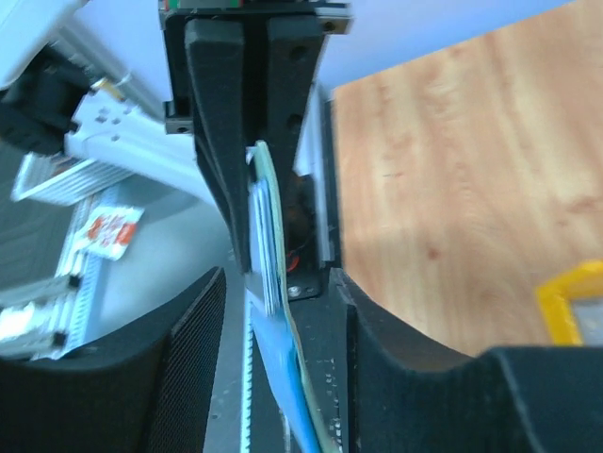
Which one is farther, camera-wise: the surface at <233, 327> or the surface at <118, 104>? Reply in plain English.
Of the surface at <233, 327> and the surface at <118, 104>, the one farther from the camera is the surface at <233, 327>.
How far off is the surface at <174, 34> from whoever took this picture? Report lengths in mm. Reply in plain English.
The distance between the camera and the surface at <174, 34> comes out to 162 millimeters.
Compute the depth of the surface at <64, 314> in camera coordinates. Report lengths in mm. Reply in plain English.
In camera coordinates, the surface at <64, 314> has a depth of 747 millimeters.
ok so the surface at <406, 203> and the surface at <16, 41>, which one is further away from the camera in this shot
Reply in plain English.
Of the surface at <406, 203> and the surface at <16, 41>, the one farther from the camera is the surface at <406, 203>.
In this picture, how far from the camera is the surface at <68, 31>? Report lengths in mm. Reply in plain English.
Relative to the camera, the surface at <68, 31> sits at a depth of 608 millimeters.
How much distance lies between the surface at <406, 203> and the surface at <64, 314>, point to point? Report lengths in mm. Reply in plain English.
Measured point to point, the surface at <406, 203> and the surface at <64, 314> are 648 millimeters apart.
